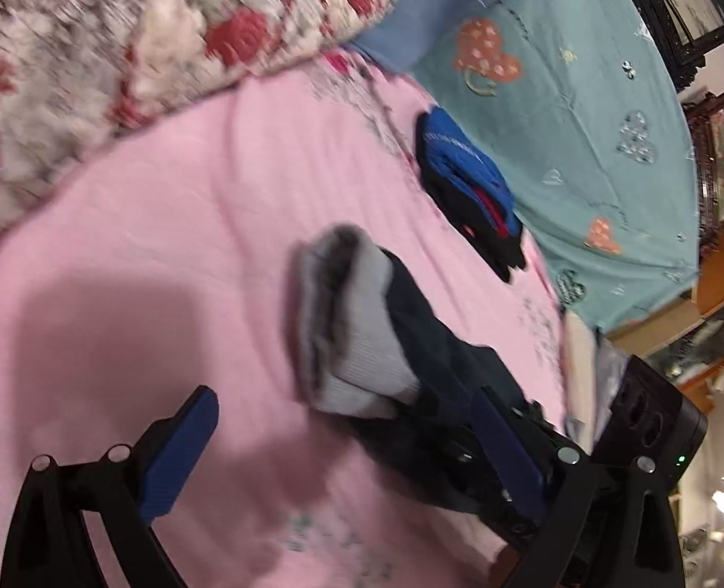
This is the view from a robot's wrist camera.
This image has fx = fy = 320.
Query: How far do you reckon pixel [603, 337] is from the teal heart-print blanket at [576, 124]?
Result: Roughly 66.4cm.
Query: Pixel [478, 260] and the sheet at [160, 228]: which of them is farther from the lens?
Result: Pixel [478, 260].
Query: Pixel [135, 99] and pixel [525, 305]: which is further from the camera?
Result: Pixel [525, 305].
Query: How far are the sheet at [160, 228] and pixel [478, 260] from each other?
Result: Roughly 45.3cm.
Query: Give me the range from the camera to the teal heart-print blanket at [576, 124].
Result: Roughly 52.6cm.
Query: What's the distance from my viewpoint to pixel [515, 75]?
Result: Roughly 49.2cm.
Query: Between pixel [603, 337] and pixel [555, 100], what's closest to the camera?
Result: Pixel [555, 100].
